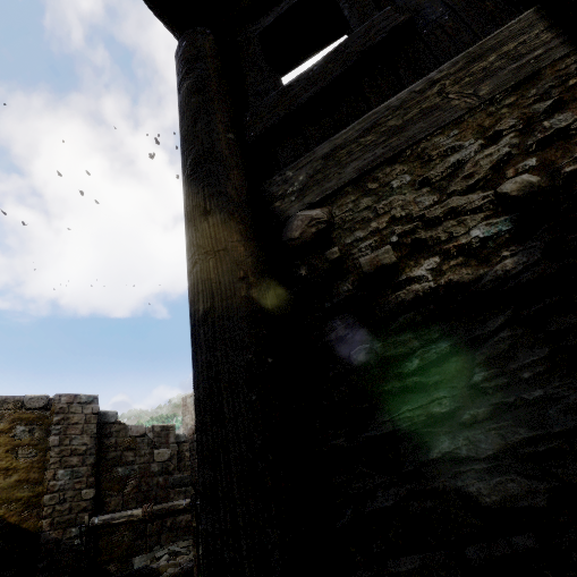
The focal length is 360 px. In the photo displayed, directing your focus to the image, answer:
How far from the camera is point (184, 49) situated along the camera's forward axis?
353cm

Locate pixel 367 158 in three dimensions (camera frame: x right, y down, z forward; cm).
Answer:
(50, -81, 231)

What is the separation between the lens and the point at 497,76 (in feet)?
6.77

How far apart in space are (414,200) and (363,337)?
2.77 ft

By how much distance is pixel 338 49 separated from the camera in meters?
2.74

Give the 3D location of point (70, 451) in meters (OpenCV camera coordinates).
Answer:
(-6.87, 5.21, 11.53)

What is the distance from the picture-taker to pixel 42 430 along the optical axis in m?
11.6

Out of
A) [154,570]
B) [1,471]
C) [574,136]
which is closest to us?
[574,136]

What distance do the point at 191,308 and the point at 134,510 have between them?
7331 millimetres

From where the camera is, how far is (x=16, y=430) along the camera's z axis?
441 inches

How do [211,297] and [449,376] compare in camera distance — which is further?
[211,297]

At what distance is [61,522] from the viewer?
10.5 m

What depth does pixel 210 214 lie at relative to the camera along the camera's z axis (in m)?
2.44

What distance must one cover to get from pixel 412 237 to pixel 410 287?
30 centimetres

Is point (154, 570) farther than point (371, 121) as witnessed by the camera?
Yes

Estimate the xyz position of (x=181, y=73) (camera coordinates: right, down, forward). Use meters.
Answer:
(-0.92, -1.88, 3.40)

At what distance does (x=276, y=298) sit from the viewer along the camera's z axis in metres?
2.27

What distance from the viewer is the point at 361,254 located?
6.94 ft

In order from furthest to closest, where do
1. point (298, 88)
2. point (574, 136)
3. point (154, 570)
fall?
point (154, 570) → point (298, 88) → point (574, 136)

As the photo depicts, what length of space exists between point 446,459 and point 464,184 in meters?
1.40

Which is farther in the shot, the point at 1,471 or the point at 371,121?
the point at 1,471

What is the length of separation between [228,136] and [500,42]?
6.06ft

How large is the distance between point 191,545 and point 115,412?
211 inches
